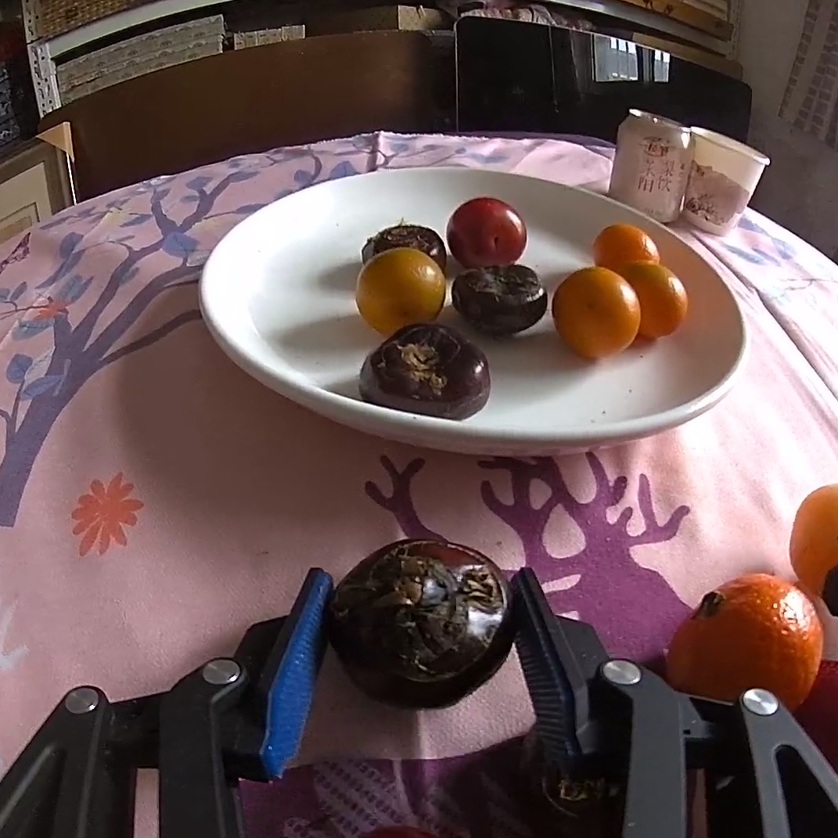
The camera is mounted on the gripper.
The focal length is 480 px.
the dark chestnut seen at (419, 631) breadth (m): 0.04
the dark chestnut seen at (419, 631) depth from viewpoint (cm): 10
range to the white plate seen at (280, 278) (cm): 23
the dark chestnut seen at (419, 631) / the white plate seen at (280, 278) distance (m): 0.20
